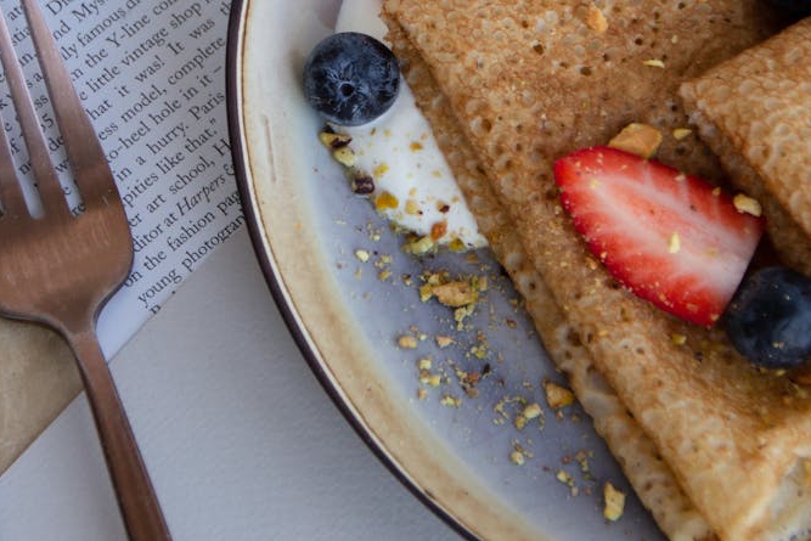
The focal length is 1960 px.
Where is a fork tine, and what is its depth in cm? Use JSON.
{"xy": [20, 102], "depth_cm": 31.4}
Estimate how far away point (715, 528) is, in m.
0.28
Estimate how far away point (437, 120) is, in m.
0.32
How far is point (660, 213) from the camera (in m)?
0.30
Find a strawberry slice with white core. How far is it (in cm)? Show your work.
Location: (658, 229)
Endpoints: (559, 159), (737, 283)
Size in the image = √((737 - 559)² + (283 - 159)²) = 217 px
Actual size ≈ 3.3 cm
Depth = focal length × actual size / size in the image = 1960 × 3.3 / 217 = 29.8 cm
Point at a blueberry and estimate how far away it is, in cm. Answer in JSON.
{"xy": [777, 317], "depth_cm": 28.7}
